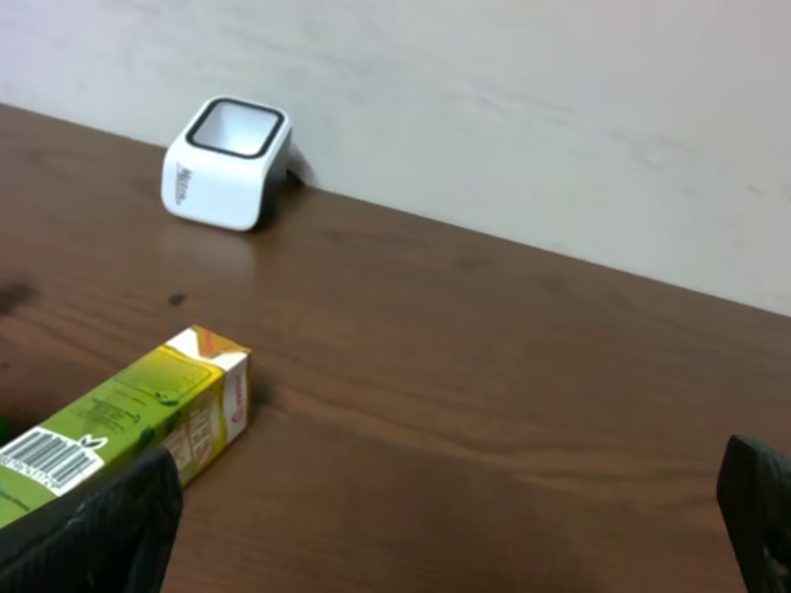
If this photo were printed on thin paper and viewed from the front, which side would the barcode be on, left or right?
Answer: left
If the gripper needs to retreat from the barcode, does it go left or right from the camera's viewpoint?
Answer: right
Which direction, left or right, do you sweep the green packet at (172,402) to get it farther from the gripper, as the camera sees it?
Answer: left
